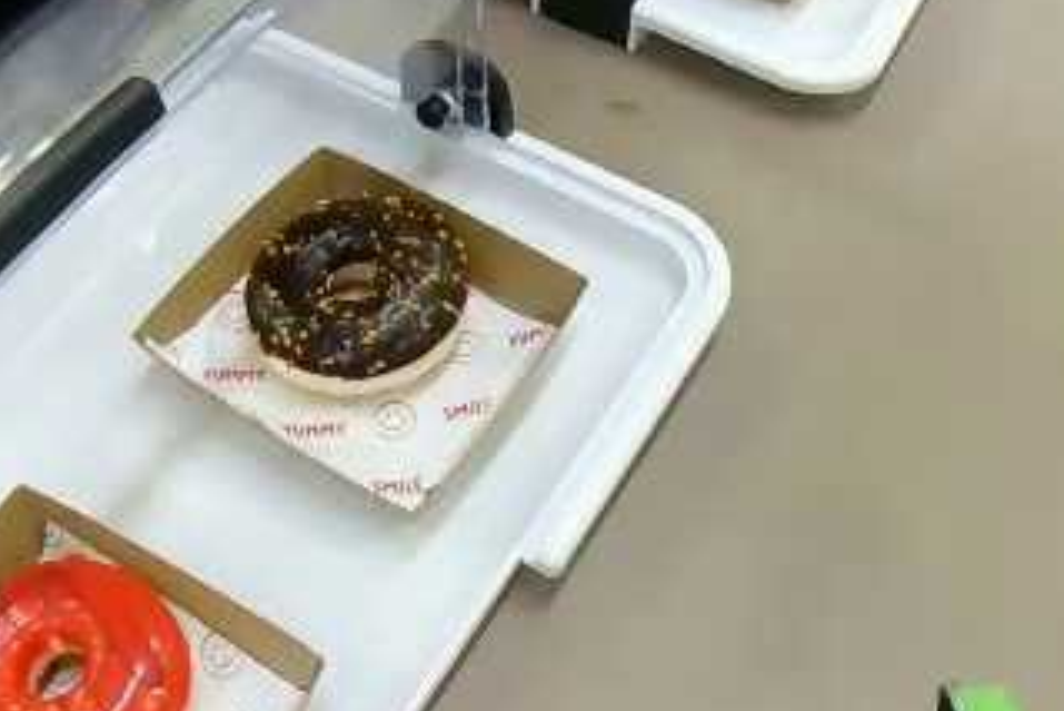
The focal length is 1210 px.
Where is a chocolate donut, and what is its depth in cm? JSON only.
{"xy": [358, 285], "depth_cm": 49.3}
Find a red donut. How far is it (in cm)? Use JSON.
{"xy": [68, 665], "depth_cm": 39.9}
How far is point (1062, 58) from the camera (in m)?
0.652
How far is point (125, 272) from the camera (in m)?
0.520
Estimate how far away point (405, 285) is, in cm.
47.9
